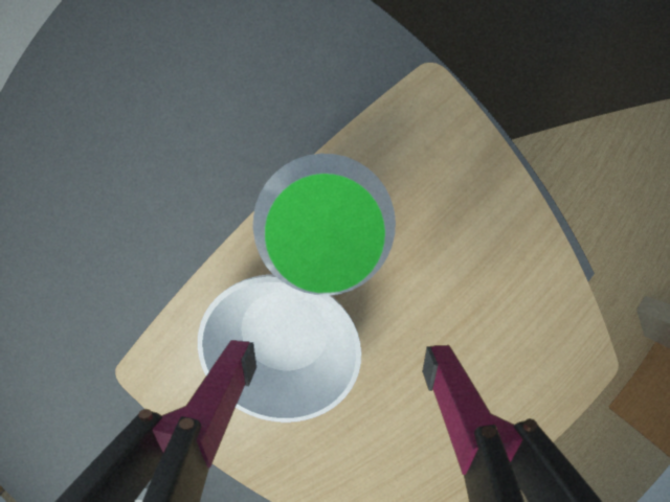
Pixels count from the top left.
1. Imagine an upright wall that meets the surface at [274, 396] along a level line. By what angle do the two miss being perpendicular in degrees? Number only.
67
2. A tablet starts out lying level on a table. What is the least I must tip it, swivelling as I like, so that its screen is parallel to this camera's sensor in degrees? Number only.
9
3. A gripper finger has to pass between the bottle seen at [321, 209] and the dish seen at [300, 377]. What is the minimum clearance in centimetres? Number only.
0.6
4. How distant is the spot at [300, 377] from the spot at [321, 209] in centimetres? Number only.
14.6
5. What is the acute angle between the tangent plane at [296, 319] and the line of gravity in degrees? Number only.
90
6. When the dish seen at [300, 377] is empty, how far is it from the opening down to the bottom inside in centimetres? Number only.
3.3
